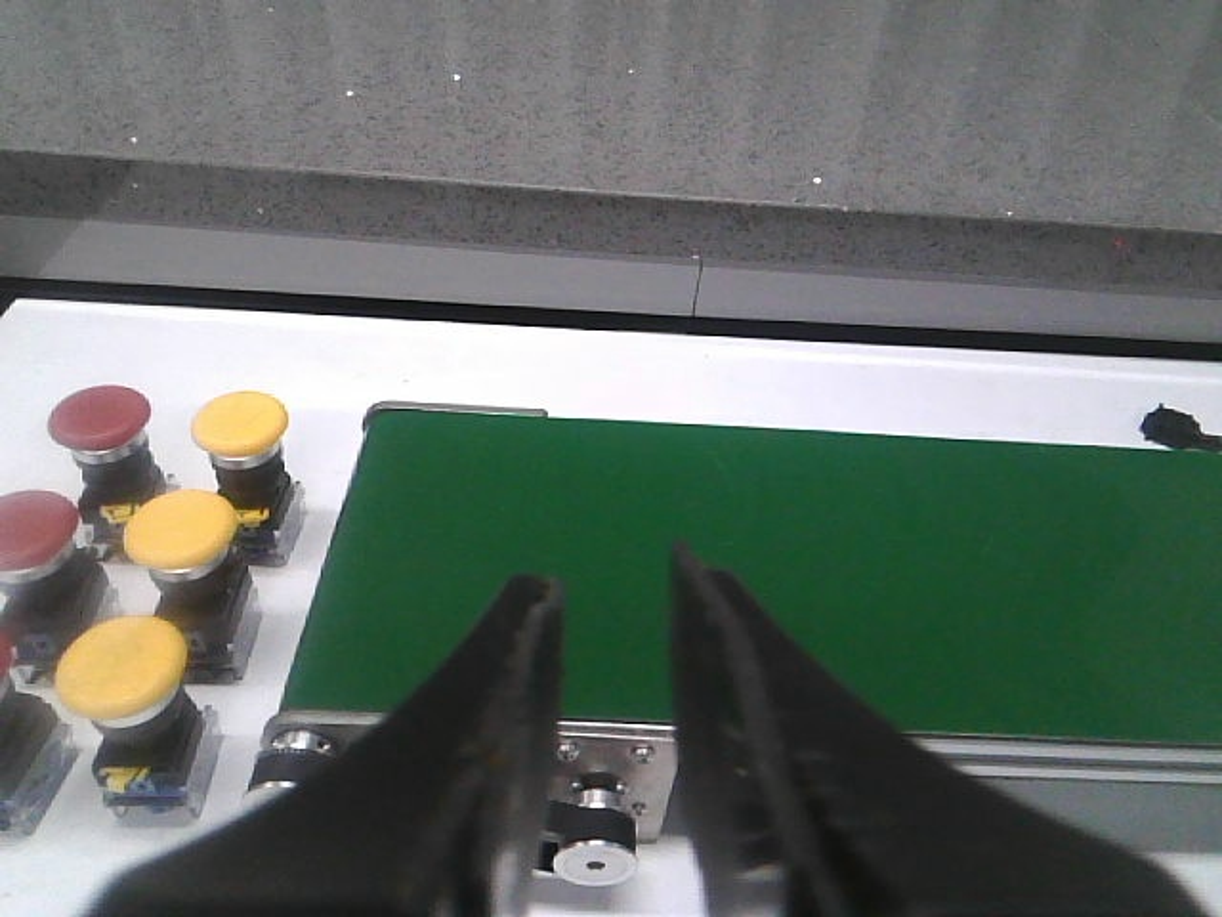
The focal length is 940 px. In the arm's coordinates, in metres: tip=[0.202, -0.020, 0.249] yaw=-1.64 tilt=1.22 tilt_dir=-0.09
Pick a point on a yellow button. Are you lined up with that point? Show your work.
Yellow button: pixel (125, 663)
Going straight down, the gripper lands: below the picture
Error right in the picture ≈ -0.143 m
Error up in the picture ≈ 0.115 m
Picture right, in the arm's axes = (cos(yaw), sin(yaw)) = (cos(-1.64), sin(-1.64)) = (-0.069, -0.998)
Picture up, in the arm's axes = (-sin(yaw), cos(yaw)) = (0.998, -0.069)
Move = error right × picture right + error up × picture up = -0.143 × (-0.069, -0.998) + 0.115 × (0.998, -0.069) = (0.125, 0.135) m
Goal = tip + move = (0.202, -0.020) + (0.125, 0.135) = (0.327, 0.115) m
Distance to move = √(0.125² + 0.135²) = 0.184 m
Lined up (within 0.02 m)? 0.184 ≥ 0.02, so no
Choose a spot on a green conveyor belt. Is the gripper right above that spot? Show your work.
Green conveyor belt: pixel (990, 587)
Going straight down, the gripper lands: below the picture
Error right in the picture ≈ 0.159 m
Error up in the picture ≈ 0.166 m
Picture right, in the arm's axes = (cos(yaw), sin(yaw)) = (cos(-1.64), sin(-1.64)) = (-0.069, -0.998)
Picture up, in the arm's axes = (-sin(yaw), cos(yaw)) = (0.998, -0.069)
Move = error right × picture right + error up × picture up = 0.159 × (-0.069, -0.998) + 0.166 × (0.998, -0.069) = (0.155, -0.170) m
Goal = tip + move = (0.202, -0.020) + (0.155, -0.170) = (0.357, -0.190) m
Distance to move = √(0.155² + (-0.170)²) = 0.230 m
Lined up (within 0.02 m)? 0.230 ≥ 0.02, so no
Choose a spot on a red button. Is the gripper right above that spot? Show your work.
Red button: pixel (100, 419)
Going straight down, the gripper lands: below the picture
Error right in the picture ≈ -0.198 m
Error up in the picture ≈ 0.233 m
Picture right, in the arm's axes = (cos(yaw), sin(yaw)) = (cos(-1.64), sin(-1.64)) = (-0.069, -0.998)
Picture up, in the arm's axes = (-sin(yaw), cos(yaw)) = (0.998, -0.069)
Move = error right × picture right + error up × picture up = -0.198 × (-0.069, -0.998) + 0.233 × (0.998, -0.069) = (0.246, 0.182) m
Goal = tip + move = (0.202, -0.020) + (0.246, 0.182) = (0.448, 0.162) m
Distance to move = √(0.246² + 0.182²) = 0.306 m
Lined up (within 0.02 m)? 0.306 ≥ 0.02, so no
